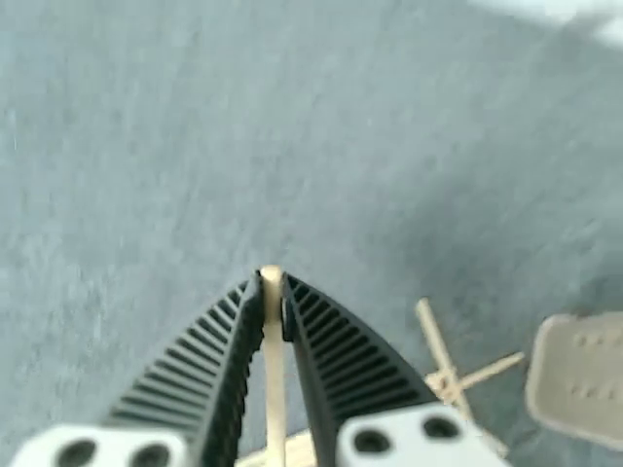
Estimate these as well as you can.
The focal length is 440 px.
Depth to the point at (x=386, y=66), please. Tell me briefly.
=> 34.8 cm, roughly.
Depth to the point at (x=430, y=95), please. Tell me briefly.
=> 34.3 cm, roughly.
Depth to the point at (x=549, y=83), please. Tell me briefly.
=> 34.6 cm, roughly.
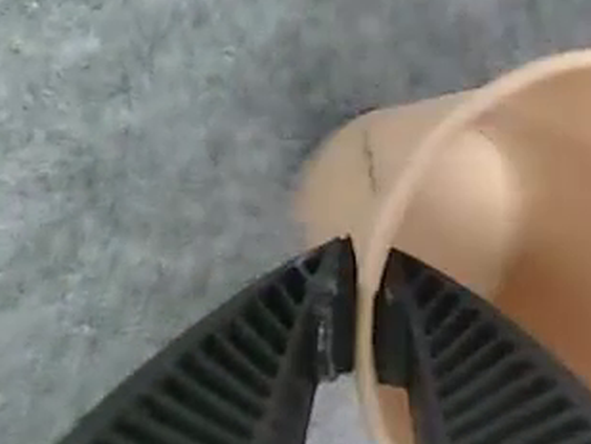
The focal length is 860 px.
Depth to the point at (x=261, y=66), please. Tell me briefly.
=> 20.3 cm, roughly.
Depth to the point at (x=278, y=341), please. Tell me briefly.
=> 11.5 cm, roughly.
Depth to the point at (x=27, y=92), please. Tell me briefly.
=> 19.2 cm, roughly.
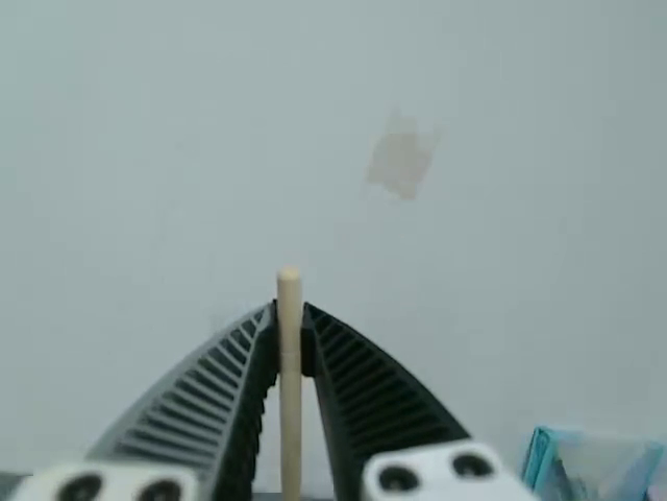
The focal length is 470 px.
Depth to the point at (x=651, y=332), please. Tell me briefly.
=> 54.6 cm, roughly.
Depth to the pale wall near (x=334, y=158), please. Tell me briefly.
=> 39.8 cm, roughly.
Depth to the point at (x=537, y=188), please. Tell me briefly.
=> 45.6 cm, roughly.
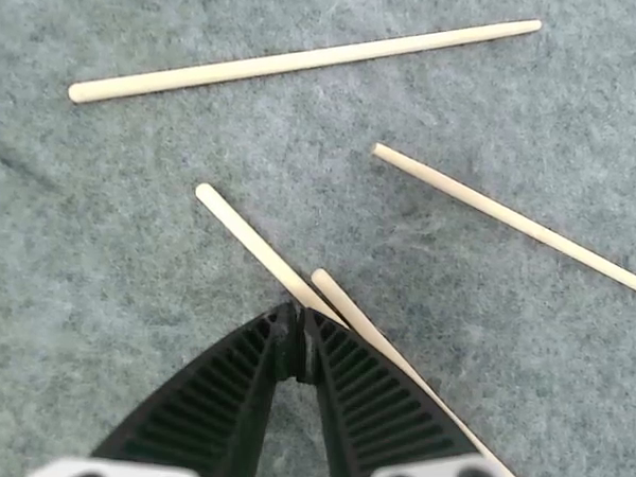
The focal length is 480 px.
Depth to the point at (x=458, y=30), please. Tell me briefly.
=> 20.2 cm, roughly.
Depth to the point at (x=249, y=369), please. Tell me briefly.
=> 10.5 cm, roughly.
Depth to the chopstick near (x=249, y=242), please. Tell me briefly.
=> 15.5 cm, roughly.
